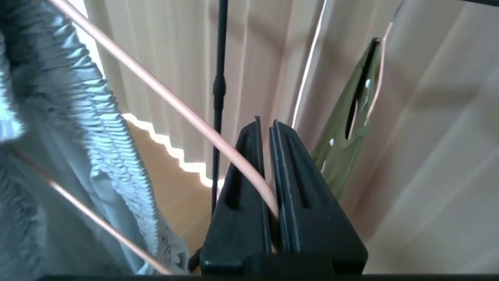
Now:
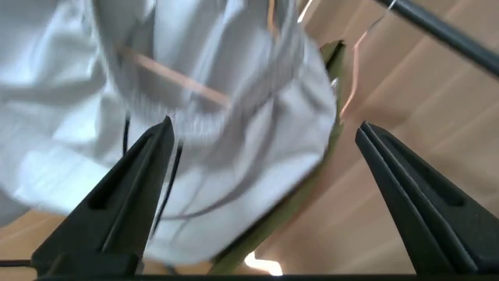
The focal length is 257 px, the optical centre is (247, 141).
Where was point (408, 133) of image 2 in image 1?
[483, 110]
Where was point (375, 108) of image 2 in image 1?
[431, 94]
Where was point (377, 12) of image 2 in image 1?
out of view
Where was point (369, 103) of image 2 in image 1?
[423, 90]
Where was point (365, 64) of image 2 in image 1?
[404, 51]
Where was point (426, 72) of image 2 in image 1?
[483, 37]
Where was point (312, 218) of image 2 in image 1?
[394, 226]
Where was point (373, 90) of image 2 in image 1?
[422, 75]
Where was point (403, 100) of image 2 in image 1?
[464, 75]
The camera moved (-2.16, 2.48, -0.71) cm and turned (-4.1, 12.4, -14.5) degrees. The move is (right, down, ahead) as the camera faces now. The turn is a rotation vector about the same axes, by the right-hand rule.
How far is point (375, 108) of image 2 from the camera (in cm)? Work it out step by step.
Match in image 1: (431, 94)
Lens distortion: small
With the camera's turn undone = (431, 94) rotated by (4.1, -12.4, 14.5) degrees = (366, 118)
Parallax in y = 118 − 108 = 10 px
Pixels from centre = 118 − 141 = -23 px
Depth = (focal length × move down − pixels from centre × move ahead) / parallax = (257 × 2.48 − (-23) × (-0.71)) / 10 = (637.36 − 16.33) / 10 = 621.03 / 10 = 62.1 cm
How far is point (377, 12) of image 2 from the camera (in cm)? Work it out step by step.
Match in image 1: out of view, so can't triangulate
Depth by eye ≈ 53.6 cm
